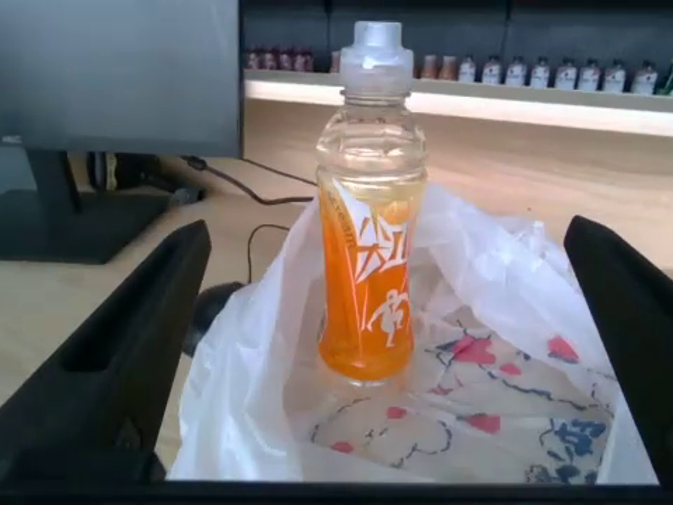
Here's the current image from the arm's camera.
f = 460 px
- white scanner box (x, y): no white scanner box visible
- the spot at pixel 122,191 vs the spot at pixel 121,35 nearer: spot at pixel 121,35
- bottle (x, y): 368,267
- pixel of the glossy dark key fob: not in frame
